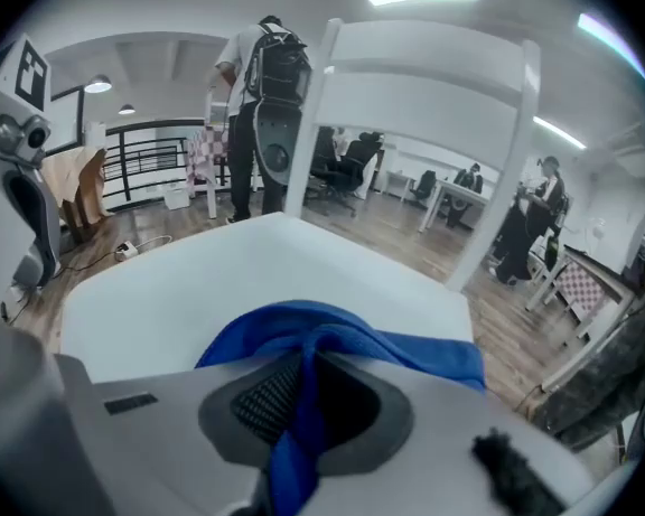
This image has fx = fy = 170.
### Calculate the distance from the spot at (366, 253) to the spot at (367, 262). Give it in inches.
~1.1 inches

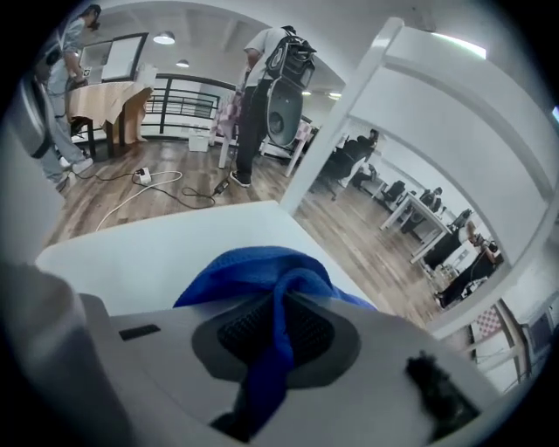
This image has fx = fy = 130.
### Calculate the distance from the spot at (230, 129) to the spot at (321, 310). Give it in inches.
~54.4 inches

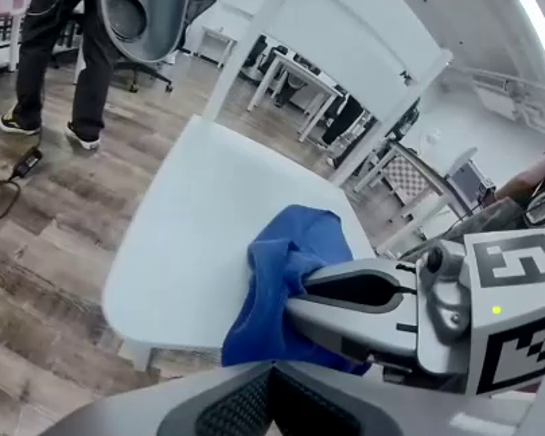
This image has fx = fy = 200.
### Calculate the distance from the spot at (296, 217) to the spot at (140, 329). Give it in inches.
~8.3 inches

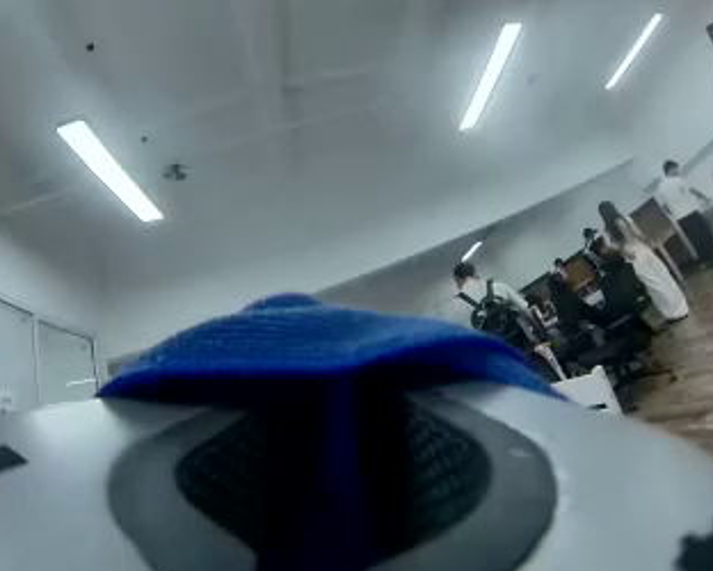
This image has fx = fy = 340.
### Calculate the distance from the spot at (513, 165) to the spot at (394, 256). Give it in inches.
~92.3 inches

